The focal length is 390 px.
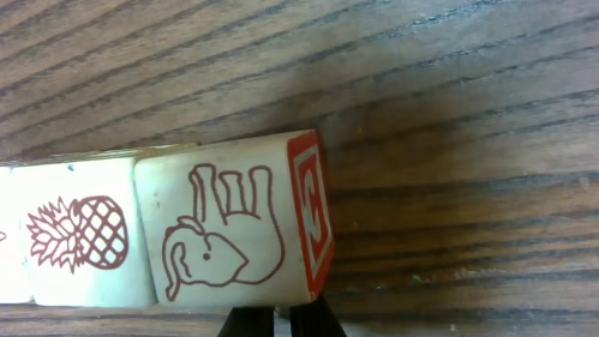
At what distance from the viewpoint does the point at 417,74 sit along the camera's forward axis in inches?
3.42

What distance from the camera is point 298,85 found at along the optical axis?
93 mm

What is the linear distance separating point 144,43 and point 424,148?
0.076 metres

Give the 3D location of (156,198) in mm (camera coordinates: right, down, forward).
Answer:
(-27, 6, 72)

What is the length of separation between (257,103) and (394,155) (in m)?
0.035

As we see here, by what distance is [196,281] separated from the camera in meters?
0.073

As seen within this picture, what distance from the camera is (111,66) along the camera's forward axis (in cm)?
10.4

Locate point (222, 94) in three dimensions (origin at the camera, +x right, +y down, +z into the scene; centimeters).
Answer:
(-2.0, -1.9, 9.8)

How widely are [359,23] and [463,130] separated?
3.4 centimetres

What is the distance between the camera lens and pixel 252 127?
98 millimetres

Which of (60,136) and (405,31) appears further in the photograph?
(60,136)

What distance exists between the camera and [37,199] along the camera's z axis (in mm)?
79

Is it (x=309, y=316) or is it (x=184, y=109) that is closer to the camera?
(x=309, y=316)

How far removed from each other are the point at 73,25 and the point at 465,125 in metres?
0.105

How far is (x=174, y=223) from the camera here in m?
0.072

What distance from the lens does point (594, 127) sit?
81 mm

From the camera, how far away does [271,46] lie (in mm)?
93

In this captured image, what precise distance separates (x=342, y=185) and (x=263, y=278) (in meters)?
0.034

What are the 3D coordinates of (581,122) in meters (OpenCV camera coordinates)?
(0.059, -0.010, 0.081)

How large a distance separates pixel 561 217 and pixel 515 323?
0.087 ft
